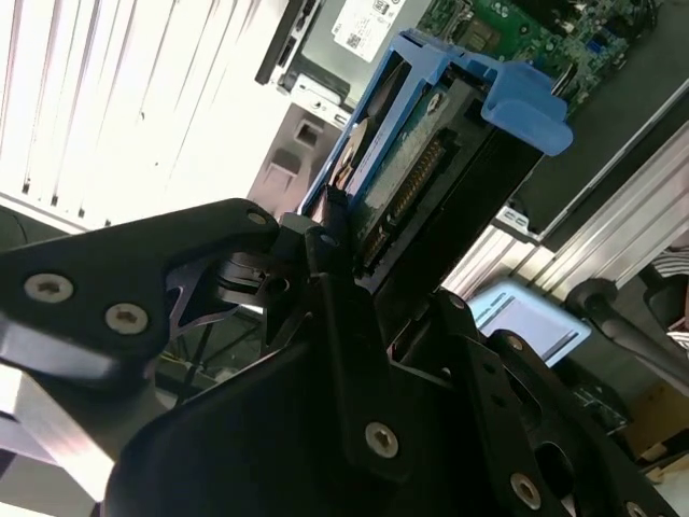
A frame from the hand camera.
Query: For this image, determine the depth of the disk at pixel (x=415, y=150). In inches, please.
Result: Around 4.7in.
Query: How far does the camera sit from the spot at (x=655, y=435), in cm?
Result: Close to 193.8cm.
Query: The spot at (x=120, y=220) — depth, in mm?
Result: 650mm.
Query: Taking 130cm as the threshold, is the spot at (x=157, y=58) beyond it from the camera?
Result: no
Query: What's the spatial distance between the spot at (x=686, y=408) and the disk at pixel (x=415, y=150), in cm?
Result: I'd say 240.8cm.
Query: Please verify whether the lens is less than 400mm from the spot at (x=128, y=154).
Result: no
